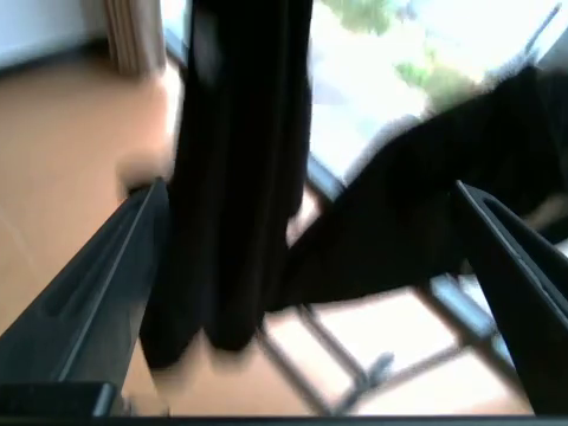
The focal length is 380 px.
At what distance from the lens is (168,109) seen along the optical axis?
1524 mm

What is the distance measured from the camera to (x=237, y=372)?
1.082 metres

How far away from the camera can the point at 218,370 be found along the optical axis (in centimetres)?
107.5

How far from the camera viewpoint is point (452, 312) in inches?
47.94

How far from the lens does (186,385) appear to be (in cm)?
104.0

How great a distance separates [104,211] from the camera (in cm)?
126.2
